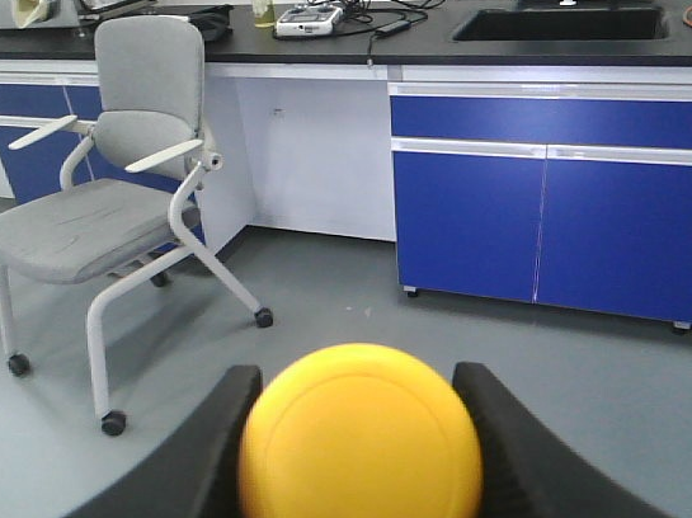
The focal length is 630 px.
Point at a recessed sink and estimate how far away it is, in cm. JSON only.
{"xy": [560, 22], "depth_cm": 178.7}
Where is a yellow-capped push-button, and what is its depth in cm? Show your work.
Location: (359, 460)
Opposite edges: (240, 461), (481, 461)
Span in the image = 481 − 240 = 241 px
Actual span ≈ 3.6 cm
Distance = focal length × actual span / span in the image = 630 × 3.6 / 241 = 9.4 cm
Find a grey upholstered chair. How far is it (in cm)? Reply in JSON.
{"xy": [90, 212], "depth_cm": 166.0}
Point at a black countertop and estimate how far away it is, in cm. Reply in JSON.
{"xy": [332, 41], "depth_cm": 168.2}
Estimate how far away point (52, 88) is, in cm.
196.2
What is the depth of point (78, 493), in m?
1.416
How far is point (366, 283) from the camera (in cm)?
206.4
